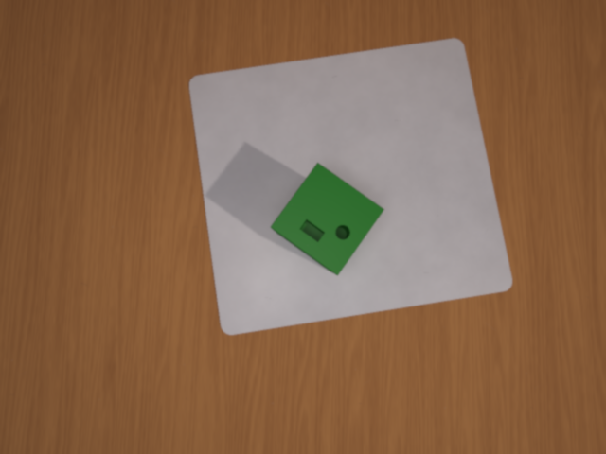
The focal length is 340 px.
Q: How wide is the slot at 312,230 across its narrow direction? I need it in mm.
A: 10 mm
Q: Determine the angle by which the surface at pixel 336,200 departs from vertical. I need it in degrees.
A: 90°
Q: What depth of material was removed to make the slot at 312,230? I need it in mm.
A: 16 mm
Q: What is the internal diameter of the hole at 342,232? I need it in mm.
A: 12 mm
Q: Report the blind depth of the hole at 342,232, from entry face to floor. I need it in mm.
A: 24 mm
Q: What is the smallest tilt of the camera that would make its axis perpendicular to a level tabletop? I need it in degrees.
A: 5°
